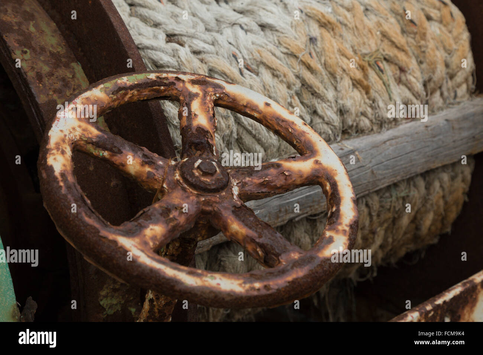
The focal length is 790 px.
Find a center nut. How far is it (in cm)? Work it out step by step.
Location: (204, 174)
Endpoints: (180, 166), (227, 183)
Apparent span = sqrt((227 - 180)^2 + (183 - 166)^2) = 50 px
Actual span: about 5.3 cm
Depth = focal length * actual span / apparent span = 790 * 5.3 / 50 = 83.7 cm
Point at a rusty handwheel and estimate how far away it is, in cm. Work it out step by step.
Location: (197, 194)
Endpoints: (43, 146), (354, 237)
Apparent span = sqrt((354 - 43)^2 + (237 - 146)^2) = 324 px
Actual span: about 34.0 cm
Depth = focal length * actual span / apparent span = 790 * 34.0 / 324 = 82.9 cm
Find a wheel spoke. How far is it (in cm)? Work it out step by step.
Location: (122, 155)
Endpoints: (80, 131), (162, 178)
Apparent span = sqrt((162 - 80)^2 + (178 - 131)^2) = 95 px
Actual span: about 10.0 cm
Depth = focal length * actual span / apparent span = 790 * 10.0 / 95 = 83.2 cm
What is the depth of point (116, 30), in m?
1.00
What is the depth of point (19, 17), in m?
1.04
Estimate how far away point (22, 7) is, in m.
1.05
